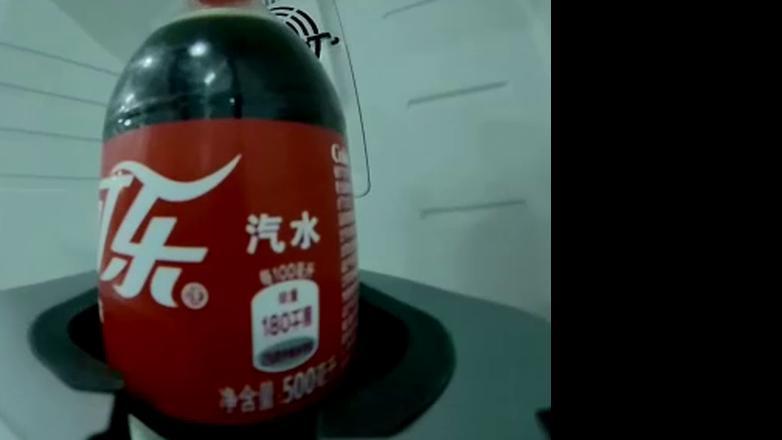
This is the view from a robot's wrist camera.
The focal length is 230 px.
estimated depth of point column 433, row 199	116 millimeters
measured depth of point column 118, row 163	53 millimeters
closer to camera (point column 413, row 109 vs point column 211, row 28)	point column 211, row 28
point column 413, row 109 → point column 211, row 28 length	109 millimeters
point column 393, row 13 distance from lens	96 millimeters
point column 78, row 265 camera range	201 millimeters
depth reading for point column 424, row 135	110 millimeters
